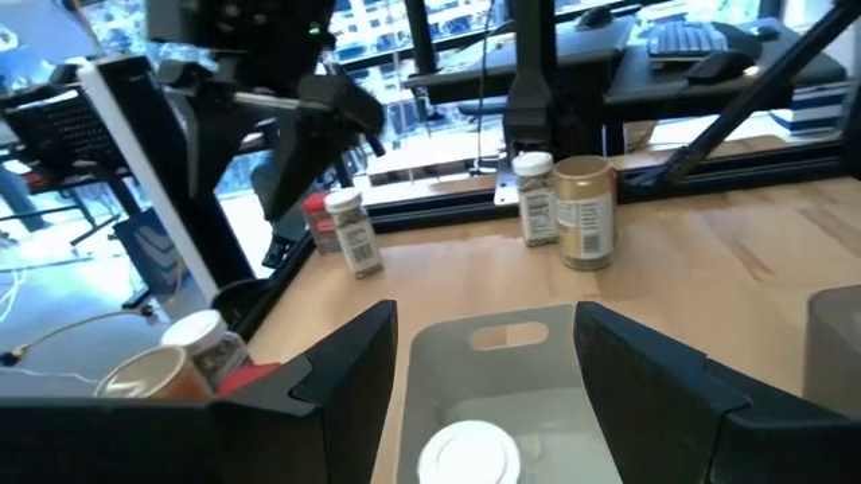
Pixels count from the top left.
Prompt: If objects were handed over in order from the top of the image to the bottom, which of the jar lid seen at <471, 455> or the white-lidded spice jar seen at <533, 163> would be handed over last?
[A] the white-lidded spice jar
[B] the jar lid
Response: [B] the jar lid

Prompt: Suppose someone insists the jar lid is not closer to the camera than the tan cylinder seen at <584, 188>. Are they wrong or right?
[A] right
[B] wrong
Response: [B] wrong

